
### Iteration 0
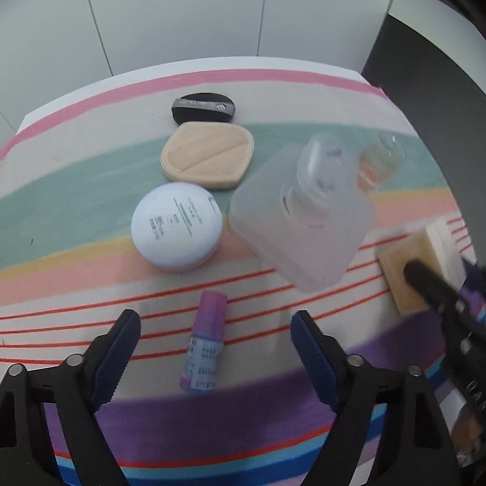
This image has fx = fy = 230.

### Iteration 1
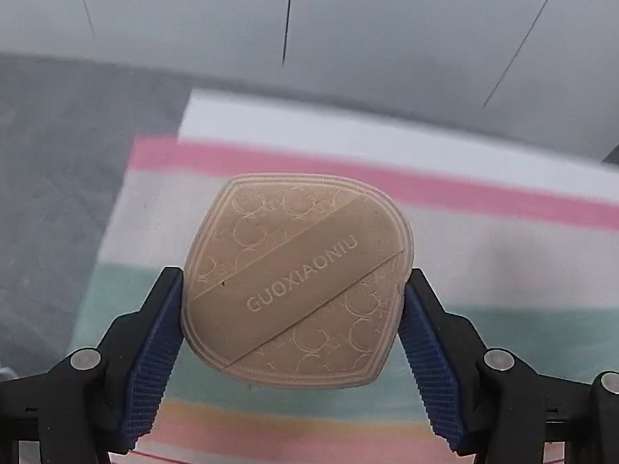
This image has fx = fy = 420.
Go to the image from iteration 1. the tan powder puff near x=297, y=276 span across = 6 cm.
